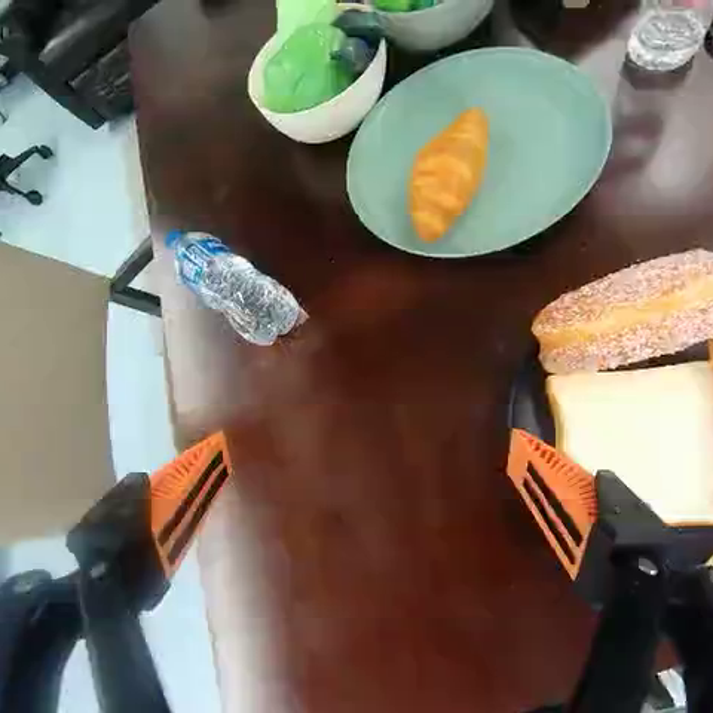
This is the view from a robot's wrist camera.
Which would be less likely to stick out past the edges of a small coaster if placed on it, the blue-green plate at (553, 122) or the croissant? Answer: the croissant
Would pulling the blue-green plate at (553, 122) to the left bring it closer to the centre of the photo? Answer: yes
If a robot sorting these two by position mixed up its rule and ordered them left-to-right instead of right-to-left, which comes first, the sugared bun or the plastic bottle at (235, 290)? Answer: the plastic bottle
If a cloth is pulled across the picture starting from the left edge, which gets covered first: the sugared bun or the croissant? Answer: the croissant
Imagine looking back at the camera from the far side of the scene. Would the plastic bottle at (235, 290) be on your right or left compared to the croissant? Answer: right
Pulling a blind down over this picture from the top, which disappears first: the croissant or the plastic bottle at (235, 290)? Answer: the croissant
